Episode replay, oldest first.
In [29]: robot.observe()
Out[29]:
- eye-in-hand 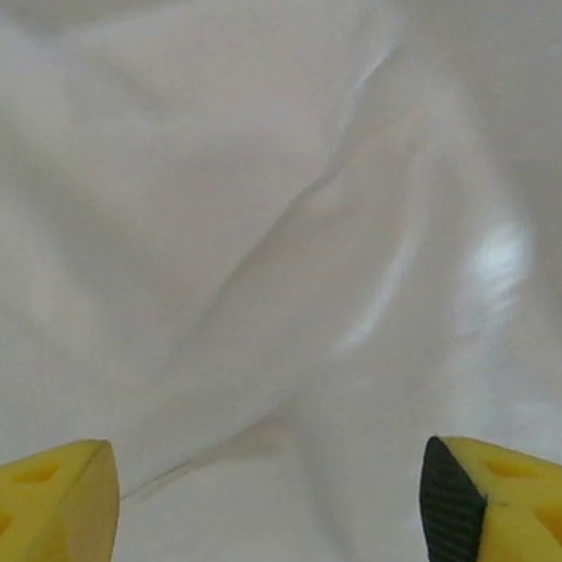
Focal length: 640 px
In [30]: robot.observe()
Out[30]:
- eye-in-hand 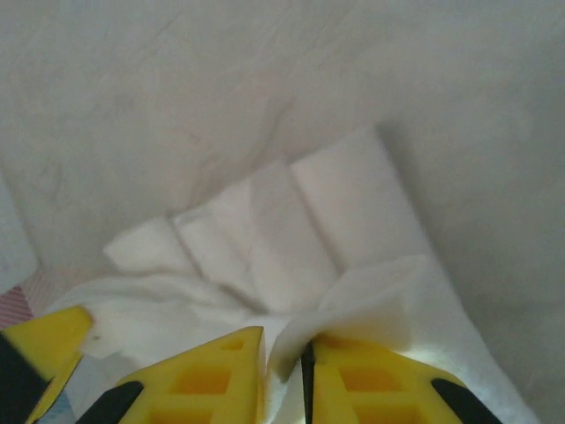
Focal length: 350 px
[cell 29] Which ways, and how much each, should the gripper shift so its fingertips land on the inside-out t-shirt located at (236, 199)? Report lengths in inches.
left 0.3 in, then up 0.1 in, then forward 3.7 in

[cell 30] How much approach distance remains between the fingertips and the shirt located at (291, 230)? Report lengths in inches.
2.7 in

